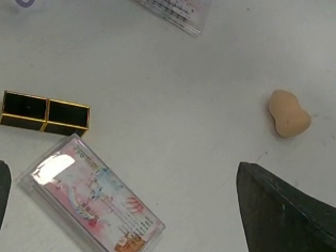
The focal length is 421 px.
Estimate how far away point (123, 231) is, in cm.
34.9
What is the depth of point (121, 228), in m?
0.35
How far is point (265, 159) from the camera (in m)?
0.46
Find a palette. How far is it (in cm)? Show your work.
Position in the image: (93, 206)
Opposite edges: (72, 230), (121, 182)
Size in the image = sqrt((121 - 72)^2 + (230 - 182)^2) = 69 px
Real size: about 5.9 cm
Depth = focal length * real size / size in the image = 421 * 5.9 / 69 = 36.0 cm
